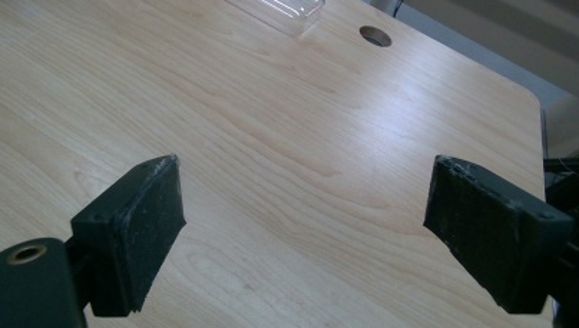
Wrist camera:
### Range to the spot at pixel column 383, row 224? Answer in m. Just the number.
0.269

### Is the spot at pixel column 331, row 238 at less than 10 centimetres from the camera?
No.

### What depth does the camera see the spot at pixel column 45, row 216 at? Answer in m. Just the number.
0.210

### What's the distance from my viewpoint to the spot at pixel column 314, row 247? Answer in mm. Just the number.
242

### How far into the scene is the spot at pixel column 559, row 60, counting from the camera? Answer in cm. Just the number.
124.8

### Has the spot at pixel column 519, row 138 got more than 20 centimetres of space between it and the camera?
Yes.

